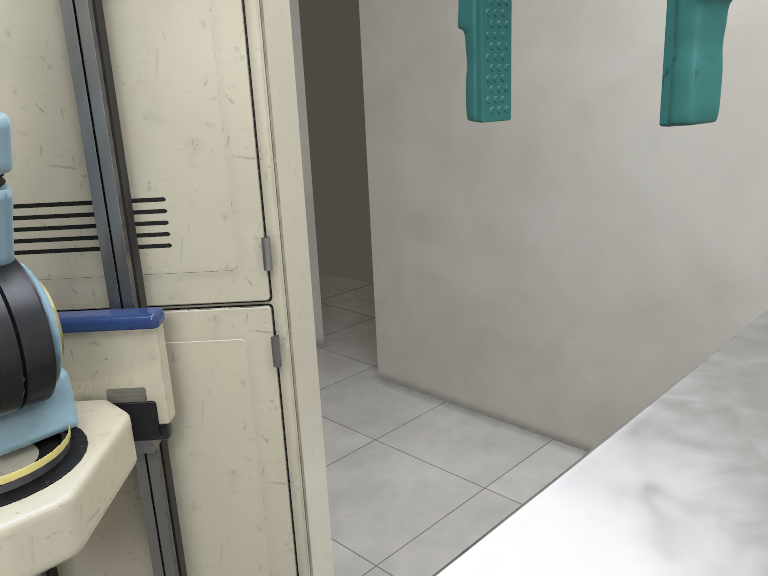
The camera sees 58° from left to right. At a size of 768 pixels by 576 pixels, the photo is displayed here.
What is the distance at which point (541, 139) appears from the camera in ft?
6.743

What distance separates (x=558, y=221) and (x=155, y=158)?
1616mm

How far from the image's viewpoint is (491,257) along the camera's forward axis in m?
2.285

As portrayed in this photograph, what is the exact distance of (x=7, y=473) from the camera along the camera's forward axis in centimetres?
52.8

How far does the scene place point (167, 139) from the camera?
635 mm

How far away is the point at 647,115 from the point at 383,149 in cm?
97.5

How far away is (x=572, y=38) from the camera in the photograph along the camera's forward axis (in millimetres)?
1916

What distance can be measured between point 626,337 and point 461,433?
25.73 inches

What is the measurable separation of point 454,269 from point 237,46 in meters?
1.838

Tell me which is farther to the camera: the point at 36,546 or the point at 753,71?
the point at 753,71

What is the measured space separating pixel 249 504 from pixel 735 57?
153.5 centimetres

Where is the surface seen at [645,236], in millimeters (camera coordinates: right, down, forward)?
(712, -140, 1903)

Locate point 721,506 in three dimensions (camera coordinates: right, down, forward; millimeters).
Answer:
(235, 152, 487)

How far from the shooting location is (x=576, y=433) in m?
2.214

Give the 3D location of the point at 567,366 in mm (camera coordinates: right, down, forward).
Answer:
(572, 245, 2178)

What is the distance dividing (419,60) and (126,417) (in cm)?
192.7

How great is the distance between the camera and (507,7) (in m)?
0.283

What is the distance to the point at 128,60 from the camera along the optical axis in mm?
615

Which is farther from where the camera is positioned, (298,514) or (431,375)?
(431,375)

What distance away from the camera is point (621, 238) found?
195.3 cm

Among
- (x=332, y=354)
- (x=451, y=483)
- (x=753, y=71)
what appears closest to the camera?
(x=753, y=71)

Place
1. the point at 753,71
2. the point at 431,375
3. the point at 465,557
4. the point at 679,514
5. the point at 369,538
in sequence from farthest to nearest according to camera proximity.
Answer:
the point at 431,375
the point at 369,538
the point at 753,71
the point at 679,514
the point at 465,557
